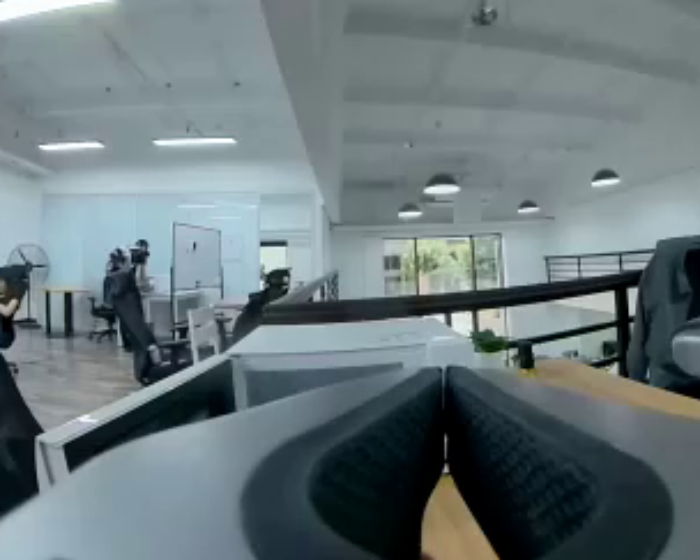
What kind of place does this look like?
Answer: An open office or workspace
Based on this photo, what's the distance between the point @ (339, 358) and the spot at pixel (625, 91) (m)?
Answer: approximately 7.11 metres
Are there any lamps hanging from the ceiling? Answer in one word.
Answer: Yes
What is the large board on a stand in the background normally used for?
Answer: It is normally used for writing or drawing notes with markers that can be wiped off.
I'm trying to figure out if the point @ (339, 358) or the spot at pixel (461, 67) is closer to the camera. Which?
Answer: the point @ (339, 358)
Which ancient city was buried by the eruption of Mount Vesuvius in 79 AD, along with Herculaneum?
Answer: Pompeii
